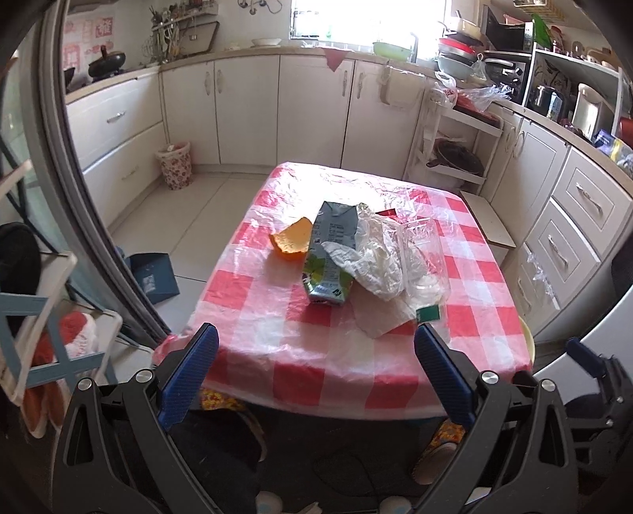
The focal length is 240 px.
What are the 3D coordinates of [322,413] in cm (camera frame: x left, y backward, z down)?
(-1.0, -25.3, 19.1)

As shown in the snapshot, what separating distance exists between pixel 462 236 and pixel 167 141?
1.645 metres

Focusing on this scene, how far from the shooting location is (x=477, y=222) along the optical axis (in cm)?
82.5

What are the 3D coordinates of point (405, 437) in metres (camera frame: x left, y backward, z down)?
(-0.255, -0.508, 0.507)

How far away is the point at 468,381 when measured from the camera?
63 mm

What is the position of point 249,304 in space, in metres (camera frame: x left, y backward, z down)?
(0.083, -0.297, 0.060)

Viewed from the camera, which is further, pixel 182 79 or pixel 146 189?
pixel 146 189

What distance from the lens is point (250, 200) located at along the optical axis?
123.8 cm

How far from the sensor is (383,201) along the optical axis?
0.509 meters

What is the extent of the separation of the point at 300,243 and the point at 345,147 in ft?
3.487

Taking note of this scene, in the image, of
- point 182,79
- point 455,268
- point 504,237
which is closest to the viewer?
point 455,268

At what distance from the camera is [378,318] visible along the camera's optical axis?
0.921 feet

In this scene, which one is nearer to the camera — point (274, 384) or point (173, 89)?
point (274, 384)

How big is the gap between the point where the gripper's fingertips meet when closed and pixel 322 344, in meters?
0.152

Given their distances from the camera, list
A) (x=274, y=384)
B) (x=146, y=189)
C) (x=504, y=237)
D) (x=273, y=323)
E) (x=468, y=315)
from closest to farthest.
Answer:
(x=274, y=384)
(x=273, y=323)
(x=468, y=315)
(x=504, y=237)
(x=146, y=189)

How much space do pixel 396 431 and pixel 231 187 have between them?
1.390 meters

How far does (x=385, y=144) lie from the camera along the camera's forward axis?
1180 millimetres

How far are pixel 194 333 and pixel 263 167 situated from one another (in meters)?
1.296

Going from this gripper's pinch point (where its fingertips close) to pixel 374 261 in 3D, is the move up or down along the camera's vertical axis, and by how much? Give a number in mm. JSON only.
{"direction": "up", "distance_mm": 30}

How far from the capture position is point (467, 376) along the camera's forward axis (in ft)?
0.216

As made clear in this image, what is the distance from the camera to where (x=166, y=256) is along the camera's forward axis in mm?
893

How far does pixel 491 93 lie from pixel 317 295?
1245 mm

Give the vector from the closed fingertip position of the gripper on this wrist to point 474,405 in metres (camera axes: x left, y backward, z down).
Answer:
(-0.052, 0.075, 0.014)

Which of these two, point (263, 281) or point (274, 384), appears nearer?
point (274, 384)

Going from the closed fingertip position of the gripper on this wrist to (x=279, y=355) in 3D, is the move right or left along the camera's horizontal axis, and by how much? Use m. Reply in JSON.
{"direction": "left", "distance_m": 0.039}

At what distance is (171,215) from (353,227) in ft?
3.758

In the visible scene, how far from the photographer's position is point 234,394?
25.3cm
